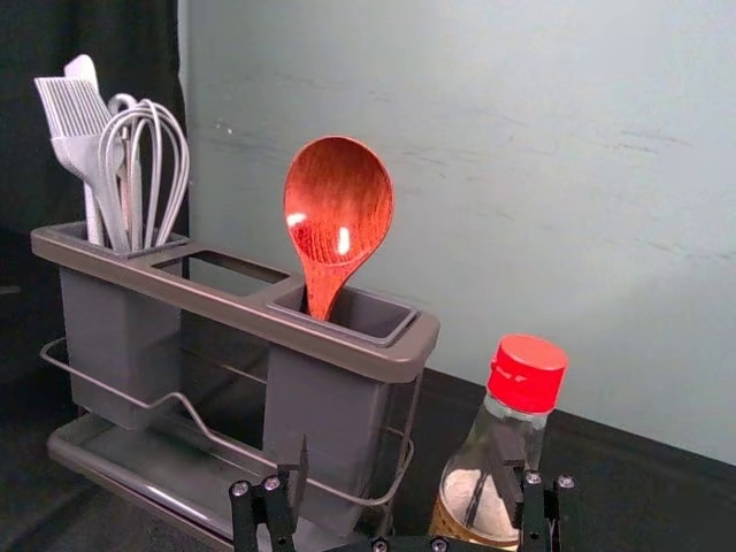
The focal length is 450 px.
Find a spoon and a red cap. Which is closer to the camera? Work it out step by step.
Spoon: at (338, 192), depth: about 24.1 cm
Red cap: at (527, 367), depth: about 17.9 cm
Depths: 17.9 < 24.1
Closer to the camera: red cap
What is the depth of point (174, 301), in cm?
22.3
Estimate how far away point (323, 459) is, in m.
0.225
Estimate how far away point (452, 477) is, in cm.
20.8
